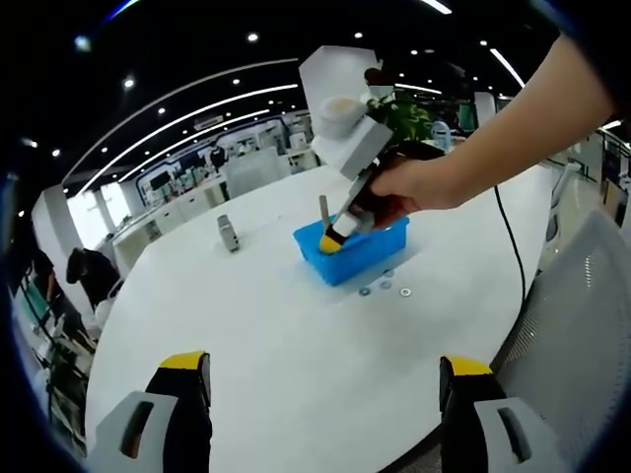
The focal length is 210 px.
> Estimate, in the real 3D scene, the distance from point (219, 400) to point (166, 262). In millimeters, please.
It comes to 566 mm.
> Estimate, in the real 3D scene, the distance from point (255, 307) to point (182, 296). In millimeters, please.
It comes to 211 mm.
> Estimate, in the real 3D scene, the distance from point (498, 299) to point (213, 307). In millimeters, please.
It comes to 443 mm.
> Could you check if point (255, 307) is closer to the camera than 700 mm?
Yep
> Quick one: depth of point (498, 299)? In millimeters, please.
210 mm, roughly.
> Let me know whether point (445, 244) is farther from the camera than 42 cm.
Nope
